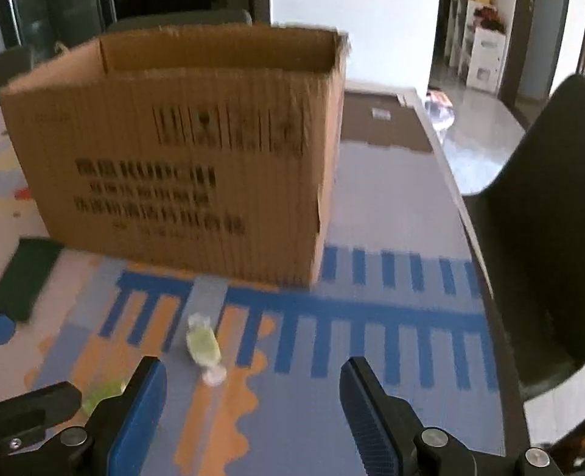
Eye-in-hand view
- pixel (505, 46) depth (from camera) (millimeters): 2644
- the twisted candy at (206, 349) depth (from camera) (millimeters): 213
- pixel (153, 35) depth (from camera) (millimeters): 286
